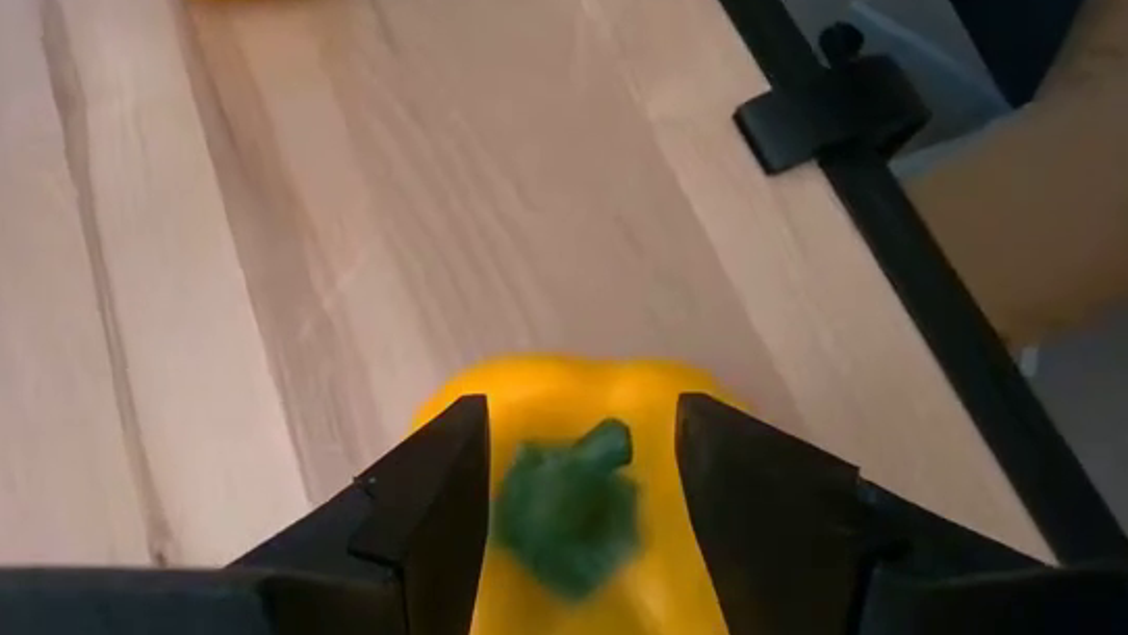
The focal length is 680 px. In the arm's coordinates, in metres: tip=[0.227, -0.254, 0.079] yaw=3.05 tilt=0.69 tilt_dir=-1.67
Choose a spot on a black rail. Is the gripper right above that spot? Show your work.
Black rail: pixel (887, 207)
Spot straight below the gripper: (573, 447)
Offset right in the picture ≈ 0.107 m
Offset up in the picture ≈ 0.085 m
Picture right, in the arm's axes = (cos(yaw), sin(yaw)) = (cos(3.05), sin(3.05)) = (-0.996, 0.091)
Picture up, in the arm's axes = (-sin(yaw), cos(yaw)) = (-0.091, -0.996)
Move = offset right * picture right + offset up * picture up = 0.107 * (-0.996, 0.091) + 0.085 * (-0.091, -0.996) = (-0.114, -0.075) m
Target = tip + move = (0.227, -0.254) + (-0.114, -0.075) = (0.113, -0.329) m
Length of the move = sqrt((-0.114)^2 + (-0.075)^2) = 0.136 m
Lined up (within 0.02 m)? 0.136 >= 0.02, so no
